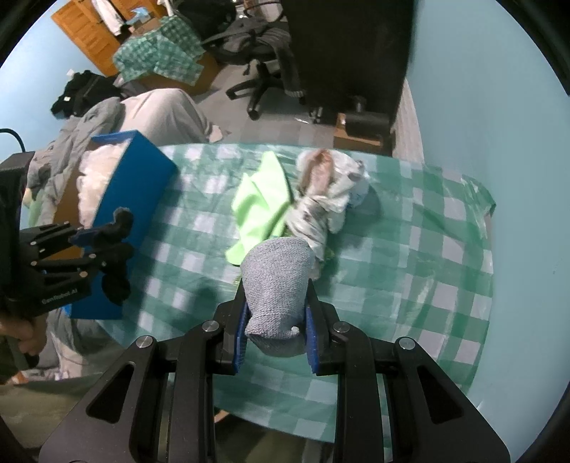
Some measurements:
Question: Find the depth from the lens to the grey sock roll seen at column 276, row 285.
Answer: About 9.5 centimetres from the camera.

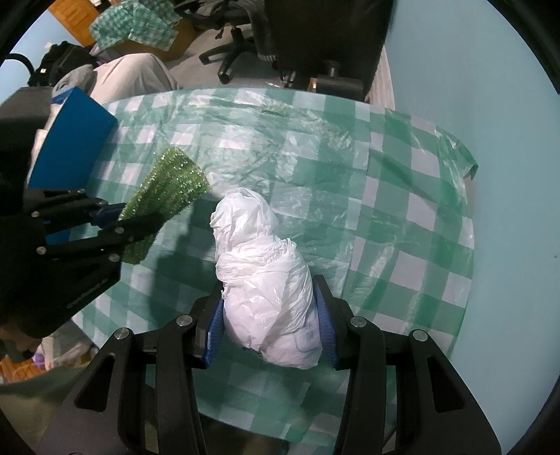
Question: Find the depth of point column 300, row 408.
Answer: About 15.9 centimetres from the camera.

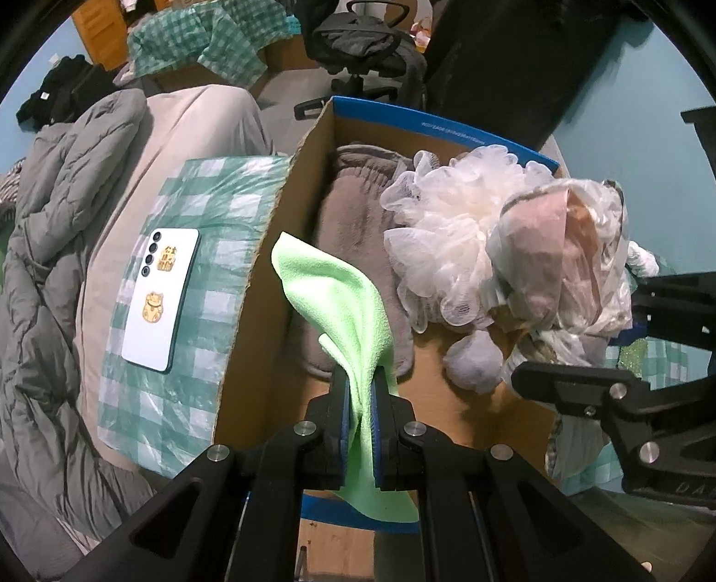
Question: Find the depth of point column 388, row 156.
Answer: About 23.7 centimetres from the camera.

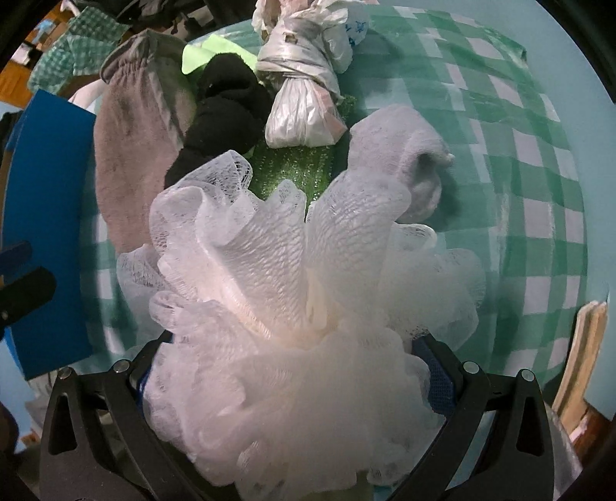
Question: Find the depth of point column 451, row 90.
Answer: About 14.1 centimetres from the camera.

